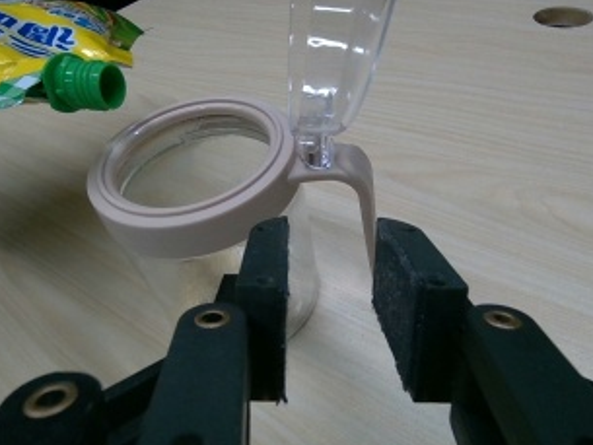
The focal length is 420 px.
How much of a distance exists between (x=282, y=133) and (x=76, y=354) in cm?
15.7

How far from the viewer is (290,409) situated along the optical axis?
0.591 ft

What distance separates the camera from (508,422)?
0.054 m

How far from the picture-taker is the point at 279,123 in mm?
161

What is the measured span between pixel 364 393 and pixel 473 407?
0.384 feet

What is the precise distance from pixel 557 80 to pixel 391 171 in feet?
0.540

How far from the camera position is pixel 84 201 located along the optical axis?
0.301 metres

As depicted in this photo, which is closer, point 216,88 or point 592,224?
point 592,224

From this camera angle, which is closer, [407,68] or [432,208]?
[432,208]

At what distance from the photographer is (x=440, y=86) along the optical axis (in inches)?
13.41

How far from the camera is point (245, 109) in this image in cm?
17.4

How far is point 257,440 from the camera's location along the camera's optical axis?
173 mm

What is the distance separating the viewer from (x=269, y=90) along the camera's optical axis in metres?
0.374

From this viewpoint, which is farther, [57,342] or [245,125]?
[57,342]

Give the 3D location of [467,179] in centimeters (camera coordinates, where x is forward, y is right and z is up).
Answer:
(26.1, 10.6, 2.6)

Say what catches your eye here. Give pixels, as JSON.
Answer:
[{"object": "jar", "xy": [195, 197]}]

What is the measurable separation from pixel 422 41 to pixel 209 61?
0.213m

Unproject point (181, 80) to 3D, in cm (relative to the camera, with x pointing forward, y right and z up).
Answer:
(41.1, -11.2, 13.8)
